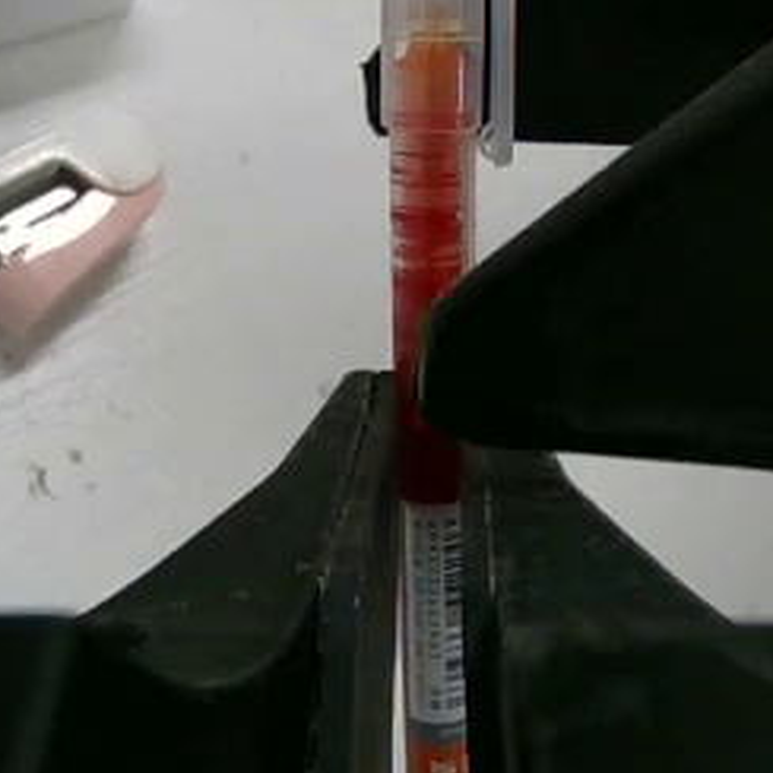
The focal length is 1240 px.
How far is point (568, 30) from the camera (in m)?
0.173
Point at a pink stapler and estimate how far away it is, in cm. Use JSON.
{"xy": [61, 201], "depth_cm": 32.9}
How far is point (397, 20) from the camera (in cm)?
13.3
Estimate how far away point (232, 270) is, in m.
0.373
